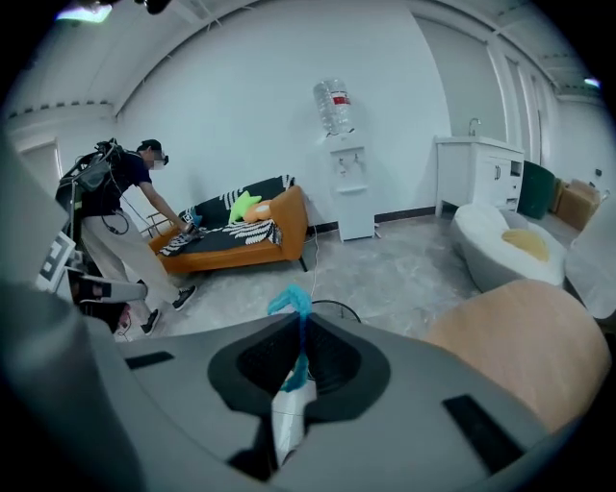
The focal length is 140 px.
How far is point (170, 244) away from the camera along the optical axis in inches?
46.95

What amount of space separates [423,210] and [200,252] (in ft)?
6.786

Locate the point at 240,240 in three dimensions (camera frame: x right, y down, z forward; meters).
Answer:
(-0.403, -0.016, 0.850)

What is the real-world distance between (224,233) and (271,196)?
1.726 feet

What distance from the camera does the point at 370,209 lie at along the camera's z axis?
106.1cm

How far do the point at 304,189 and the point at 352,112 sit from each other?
79.7 cm

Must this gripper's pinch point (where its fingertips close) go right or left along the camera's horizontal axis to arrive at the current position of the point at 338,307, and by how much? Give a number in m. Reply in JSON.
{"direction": "right", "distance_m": 0.108}

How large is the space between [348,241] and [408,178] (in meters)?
0.854

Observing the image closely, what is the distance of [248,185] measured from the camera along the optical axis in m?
1.285

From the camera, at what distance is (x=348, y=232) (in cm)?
118.0

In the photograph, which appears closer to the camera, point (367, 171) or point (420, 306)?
point (420, 306)

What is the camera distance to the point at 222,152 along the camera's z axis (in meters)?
1.163

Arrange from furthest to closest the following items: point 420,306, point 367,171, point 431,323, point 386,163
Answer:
point 386,163 > point 367,171 > point 420,306 > point 431,323

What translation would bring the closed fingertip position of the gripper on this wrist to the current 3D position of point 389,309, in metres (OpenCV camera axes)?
(0.404, 0.264, 0.493)

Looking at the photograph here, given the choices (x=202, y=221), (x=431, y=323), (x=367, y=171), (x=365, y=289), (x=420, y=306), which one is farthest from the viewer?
(x=202, y=221)

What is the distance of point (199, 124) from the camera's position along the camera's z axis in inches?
39.85

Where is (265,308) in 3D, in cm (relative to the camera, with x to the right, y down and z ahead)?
(-23.5, 38.2, 78.4)

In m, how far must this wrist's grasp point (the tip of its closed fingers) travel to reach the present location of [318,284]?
0.791

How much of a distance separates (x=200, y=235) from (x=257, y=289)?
68.5cm

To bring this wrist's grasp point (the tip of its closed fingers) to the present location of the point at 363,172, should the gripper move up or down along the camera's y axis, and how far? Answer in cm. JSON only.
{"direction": "up", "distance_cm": 56.4}

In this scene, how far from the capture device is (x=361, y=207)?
41.78 inches

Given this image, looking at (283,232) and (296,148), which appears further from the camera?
(296,148)

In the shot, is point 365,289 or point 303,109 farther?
point 303,109

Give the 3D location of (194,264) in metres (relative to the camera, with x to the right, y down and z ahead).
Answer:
(-0.878, 0.171, 0.985)

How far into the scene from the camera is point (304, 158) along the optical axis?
3.807ft

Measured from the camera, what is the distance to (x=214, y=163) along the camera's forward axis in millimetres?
1219

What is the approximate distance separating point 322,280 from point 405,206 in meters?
1.154
